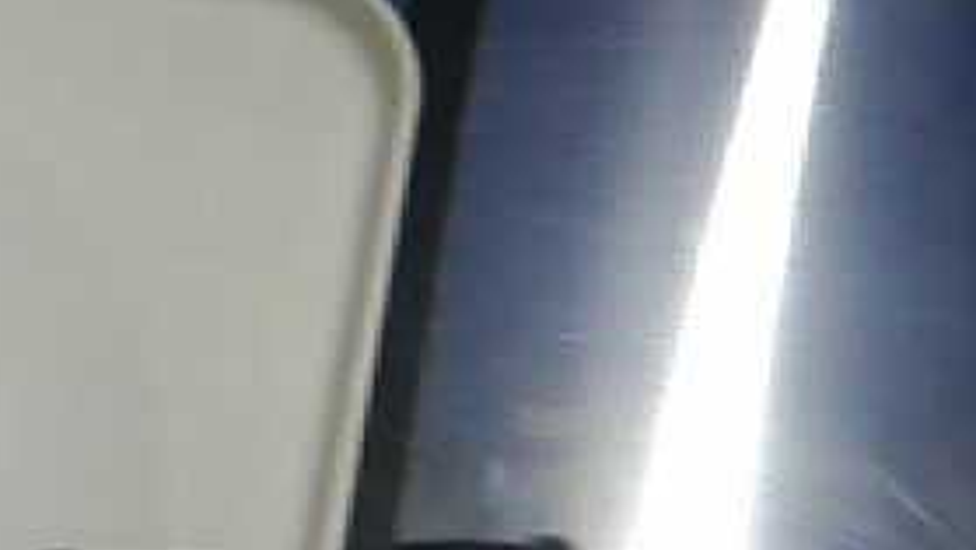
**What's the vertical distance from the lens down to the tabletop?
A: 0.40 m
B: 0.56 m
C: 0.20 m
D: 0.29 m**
D: 0.29 m

